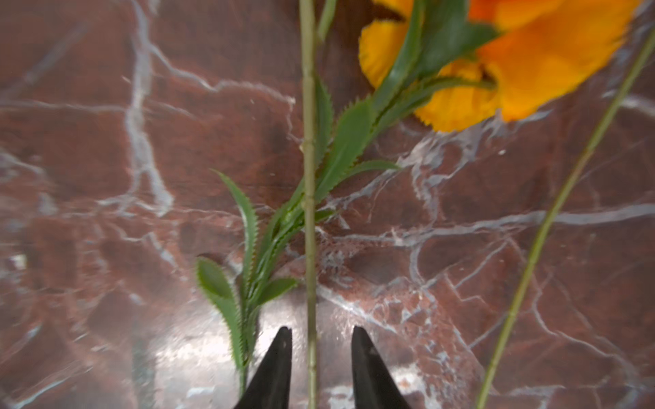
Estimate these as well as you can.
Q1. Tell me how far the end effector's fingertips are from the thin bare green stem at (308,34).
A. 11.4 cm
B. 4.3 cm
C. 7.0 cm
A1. A

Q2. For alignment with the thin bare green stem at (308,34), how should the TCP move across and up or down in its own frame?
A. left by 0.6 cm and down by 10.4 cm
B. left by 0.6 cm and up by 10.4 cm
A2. B

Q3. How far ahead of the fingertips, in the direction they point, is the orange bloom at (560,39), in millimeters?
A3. 9 mm

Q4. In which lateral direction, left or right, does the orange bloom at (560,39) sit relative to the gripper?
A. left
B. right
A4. B

